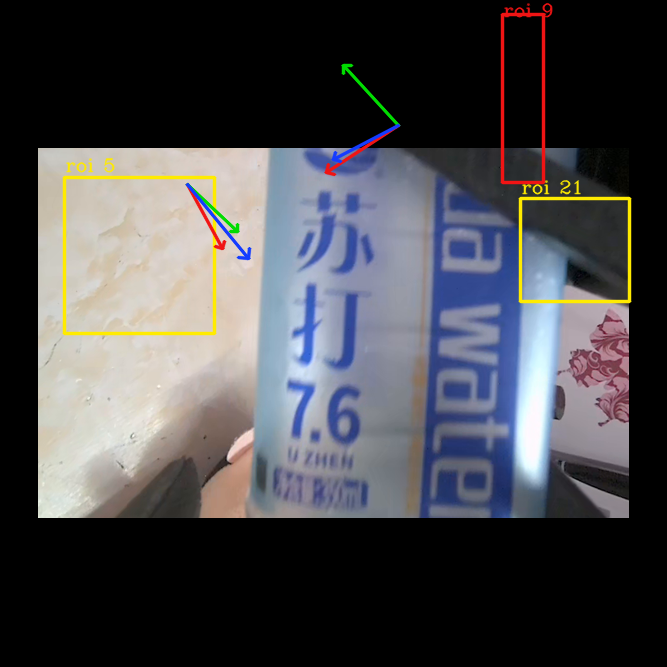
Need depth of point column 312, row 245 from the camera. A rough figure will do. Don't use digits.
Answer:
Seven centimetres.
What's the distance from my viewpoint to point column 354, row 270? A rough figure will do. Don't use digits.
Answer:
Seven centimetres.
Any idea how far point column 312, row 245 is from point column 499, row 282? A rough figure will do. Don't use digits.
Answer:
Three centimetres.
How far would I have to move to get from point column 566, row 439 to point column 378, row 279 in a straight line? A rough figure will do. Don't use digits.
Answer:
Seventy-seven centimetres.
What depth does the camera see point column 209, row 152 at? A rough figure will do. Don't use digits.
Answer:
Thirty-three centimetres.
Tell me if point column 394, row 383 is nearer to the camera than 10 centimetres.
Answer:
Yes.
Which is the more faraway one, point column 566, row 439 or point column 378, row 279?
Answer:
Point column 566, row 439.
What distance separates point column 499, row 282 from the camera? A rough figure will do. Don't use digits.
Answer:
Seven centimetres.
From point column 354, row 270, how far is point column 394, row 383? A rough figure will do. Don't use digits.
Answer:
Two centimetres.
